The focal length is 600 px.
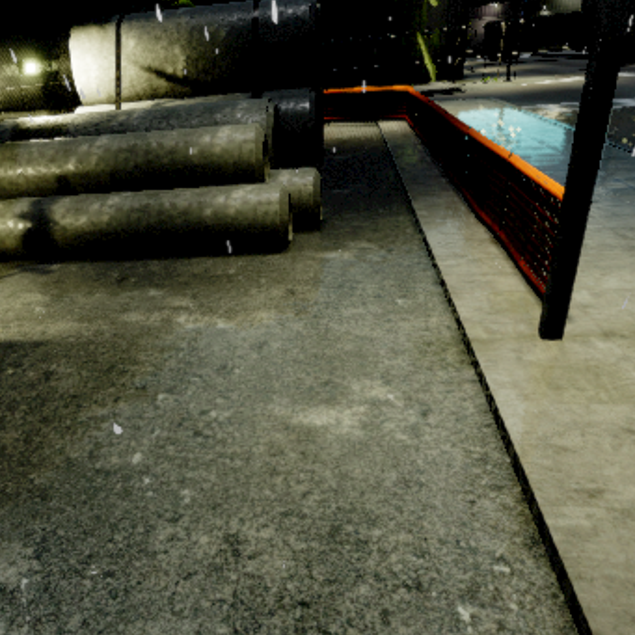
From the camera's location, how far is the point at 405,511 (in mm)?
3921

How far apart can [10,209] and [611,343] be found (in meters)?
8.72

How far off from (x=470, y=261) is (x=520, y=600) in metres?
5.58

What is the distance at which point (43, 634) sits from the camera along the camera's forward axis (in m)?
2.92

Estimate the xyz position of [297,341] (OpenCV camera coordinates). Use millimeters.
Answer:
(-248, 285, 6473)

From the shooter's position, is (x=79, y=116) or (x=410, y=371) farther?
(x=79, y=116)

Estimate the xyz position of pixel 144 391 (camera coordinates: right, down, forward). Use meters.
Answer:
(-1.67, 0.71, 5.49)

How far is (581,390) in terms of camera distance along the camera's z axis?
511 cm

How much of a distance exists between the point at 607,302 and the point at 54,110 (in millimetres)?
13862

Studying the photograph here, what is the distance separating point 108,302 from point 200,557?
200 inches

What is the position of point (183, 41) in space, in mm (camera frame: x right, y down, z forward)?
(-3071, -5990, 13998)

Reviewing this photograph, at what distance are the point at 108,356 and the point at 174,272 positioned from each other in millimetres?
2846

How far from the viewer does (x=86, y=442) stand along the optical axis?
4.70m

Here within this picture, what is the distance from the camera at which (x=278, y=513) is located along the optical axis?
3.89 meters

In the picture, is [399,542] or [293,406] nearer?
[399,542]

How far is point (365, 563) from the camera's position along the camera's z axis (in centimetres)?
347

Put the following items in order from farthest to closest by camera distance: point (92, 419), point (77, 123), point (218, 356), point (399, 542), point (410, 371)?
1. point (77, 123)
2. point (218, 356)
3. point (410, 371)
4. point (92, 419)
5. point (399, 542)

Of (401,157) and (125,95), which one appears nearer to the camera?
(125,95)

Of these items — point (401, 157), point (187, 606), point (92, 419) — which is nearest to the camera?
point (187, 606)

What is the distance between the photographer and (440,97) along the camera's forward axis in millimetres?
35631

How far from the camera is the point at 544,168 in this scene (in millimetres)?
13864

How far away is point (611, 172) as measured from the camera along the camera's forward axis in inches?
516

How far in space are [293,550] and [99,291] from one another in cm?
581
